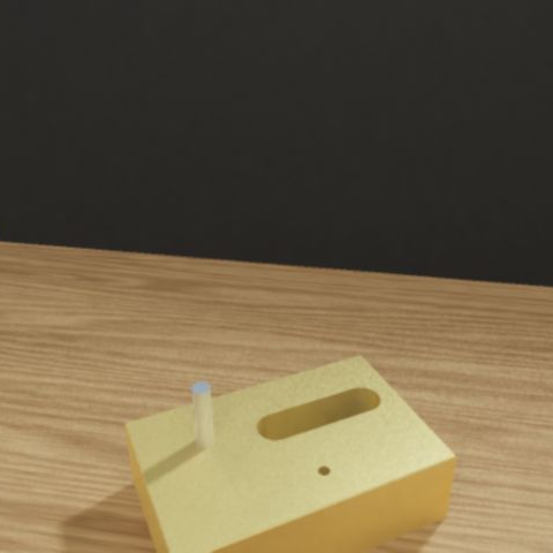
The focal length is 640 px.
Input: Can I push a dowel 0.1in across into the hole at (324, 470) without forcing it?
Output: yes
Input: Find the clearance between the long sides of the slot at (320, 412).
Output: about 0.6in
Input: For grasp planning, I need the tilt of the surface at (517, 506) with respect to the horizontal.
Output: about 0 degrees
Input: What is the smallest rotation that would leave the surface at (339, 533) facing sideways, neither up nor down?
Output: about 0 degrees
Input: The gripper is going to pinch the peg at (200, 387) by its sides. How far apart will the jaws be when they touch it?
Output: about 0.3in
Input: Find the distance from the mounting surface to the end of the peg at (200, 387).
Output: about 1.0in
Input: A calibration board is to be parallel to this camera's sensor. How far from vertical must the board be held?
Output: about 29 degrees
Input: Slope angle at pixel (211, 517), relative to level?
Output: about 0 degrees
